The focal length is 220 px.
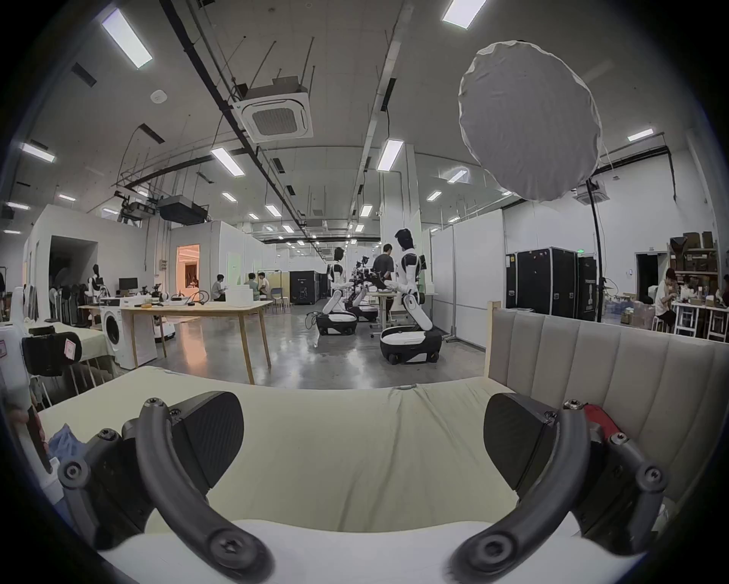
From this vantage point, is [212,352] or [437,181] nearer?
[212,352]

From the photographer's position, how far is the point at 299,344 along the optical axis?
326.7 centimetres

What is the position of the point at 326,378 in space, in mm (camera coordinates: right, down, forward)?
(-381, 866, 2034)

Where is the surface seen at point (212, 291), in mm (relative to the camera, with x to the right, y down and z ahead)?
(-4587, -13, 5454)

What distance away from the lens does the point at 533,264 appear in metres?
3.12

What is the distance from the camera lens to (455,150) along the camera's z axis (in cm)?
554.1

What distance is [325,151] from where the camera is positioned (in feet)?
19.31

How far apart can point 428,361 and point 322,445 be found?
6.682 feet

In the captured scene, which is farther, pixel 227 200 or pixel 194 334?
pixel 227 200

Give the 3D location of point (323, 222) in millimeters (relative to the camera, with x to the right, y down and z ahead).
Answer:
(-1736, -2934, 8631)

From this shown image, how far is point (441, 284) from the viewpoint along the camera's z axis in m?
3.53

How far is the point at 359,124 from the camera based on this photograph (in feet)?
15.17

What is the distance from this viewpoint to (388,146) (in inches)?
131.57

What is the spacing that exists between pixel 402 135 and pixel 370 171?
5.995ft

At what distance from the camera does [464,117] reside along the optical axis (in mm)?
887

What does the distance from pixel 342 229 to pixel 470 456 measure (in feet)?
29.38

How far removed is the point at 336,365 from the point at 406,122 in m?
5.90

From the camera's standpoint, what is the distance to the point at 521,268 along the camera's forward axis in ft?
11.32

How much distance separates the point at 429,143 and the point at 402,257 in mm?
5265

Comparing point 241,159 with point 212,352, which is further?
point 241,159

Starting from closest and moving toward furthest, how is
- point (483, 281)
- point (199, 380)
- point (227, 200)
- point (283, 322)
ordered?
point (199, 380) < point (483, 281) < point (283, 322) < point (227, 200)

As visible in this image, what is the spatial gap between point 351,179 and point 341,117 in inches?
128.87

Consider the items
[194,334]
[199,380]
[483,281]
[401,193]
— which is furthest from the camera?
[401,193]
